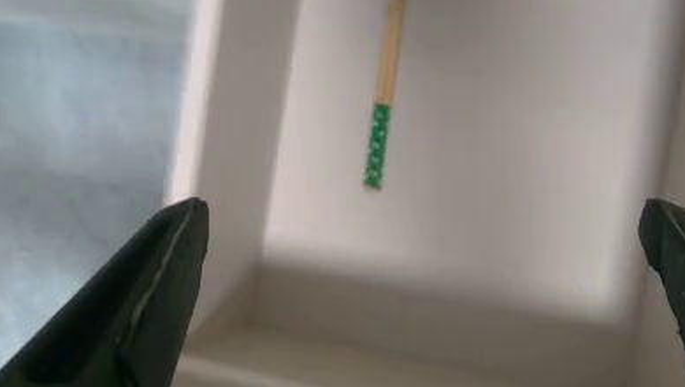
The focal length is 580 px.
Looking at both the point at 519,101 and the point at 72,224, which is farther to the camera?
the point at 72,224

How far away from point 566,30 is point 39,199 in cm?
87.9

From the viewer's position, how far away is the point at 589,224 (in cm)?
45.4

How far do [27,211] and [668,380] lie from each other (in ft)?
3.237

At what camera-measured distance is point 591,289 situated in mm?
453

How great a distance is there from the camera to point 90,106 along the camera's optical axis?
3.171 feet

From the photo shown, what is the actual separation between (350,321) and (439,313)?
3.17 inches

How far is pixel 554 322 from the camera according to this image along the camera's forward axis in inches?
18.22

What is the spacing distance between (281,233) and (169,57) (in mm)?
520

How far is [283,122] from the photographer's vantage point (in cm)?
52.4

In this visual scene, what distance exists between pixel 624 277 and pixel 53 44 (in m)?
0.932

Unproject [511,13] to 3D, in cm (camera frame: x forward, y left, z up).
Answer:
(47.1, -14.0, 14.8)

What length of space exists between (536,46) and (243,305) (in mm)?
332

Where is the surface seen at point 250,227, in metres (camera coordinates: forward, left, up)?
(0.501, 0.078, -0.030)

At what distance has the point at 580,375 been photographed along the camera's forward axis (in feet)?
1.498

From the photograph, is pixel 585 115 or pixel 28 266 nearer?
pixel 585 115

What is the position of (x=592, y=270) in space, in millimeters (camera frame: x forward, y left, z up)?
(453, -205, -62)

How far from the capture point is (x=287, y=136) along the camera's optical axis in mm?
524

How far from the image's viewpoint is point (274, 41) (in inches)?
19.20

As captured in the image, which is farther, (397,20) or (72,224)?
(72,224)

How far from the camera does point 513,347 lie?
0.472 meters
